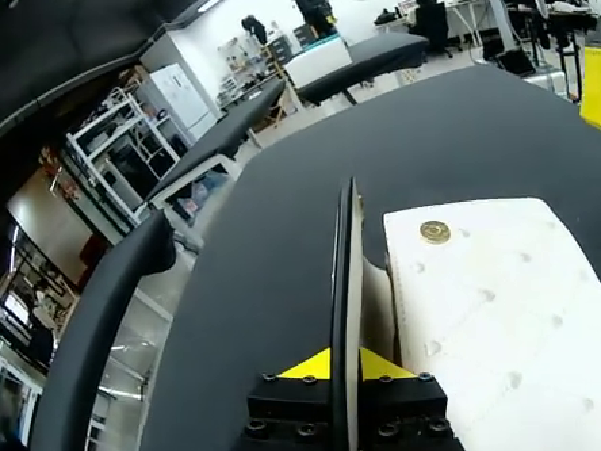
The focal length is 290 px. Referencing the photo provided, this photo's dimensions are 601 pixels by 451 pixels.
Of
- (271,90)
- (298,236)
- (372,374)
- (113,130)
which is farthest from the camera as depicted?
(113,130)

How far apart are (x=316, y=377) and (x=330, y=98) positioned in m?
1.53

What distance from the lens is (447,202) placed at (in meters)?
0.28

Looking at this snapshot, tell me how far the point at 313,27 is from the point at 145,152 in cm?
303.2

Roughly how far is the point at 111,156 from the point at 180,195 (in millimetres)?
2237

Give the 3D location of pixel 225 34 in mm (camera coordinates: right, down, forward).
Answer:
(-1558, -3592, 4421)

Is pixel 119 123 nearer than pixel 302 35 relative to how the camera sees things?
Yes

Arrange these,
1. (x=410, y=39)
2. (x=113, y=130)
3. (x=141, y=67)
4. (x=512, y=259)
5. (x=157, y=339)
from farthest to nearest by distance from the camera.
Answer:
(x=141, y=67)
(x=113, y=130)
(x=157, y=339)
(x=410, y=39)
(x=512, y=259)

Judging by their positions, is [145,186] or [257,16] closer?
[145,186]

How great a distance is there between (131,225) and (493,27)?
5863 millimetres

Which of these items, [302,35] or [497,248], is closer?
[497,248]

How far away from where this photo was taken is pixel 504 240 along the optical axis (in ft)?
0.43

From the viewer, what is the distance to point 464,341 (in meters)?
0.10

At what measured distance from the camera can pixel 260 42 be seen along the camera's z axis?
4125 millimetres

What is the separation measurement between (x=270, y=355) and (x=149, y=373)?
1.64 m

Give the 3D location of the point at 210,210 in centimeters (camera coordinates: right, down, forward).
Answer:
(-106.1, -18.5, 325.8)

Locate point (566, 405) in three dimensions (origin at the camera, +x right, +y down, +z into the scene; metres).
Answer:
(0.100, 0.069, 0.057)

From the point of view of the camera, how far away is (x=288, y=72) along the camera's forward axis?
4.493 ft

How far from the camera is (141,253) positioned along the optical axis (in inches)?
36.16

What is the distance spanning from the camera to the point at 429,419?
2.44 inches

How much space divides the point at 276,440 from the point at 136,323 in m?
2.63

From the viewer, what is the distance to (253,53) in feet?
15.00

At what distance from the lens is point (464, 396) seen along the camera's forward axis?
8.4 centimetres
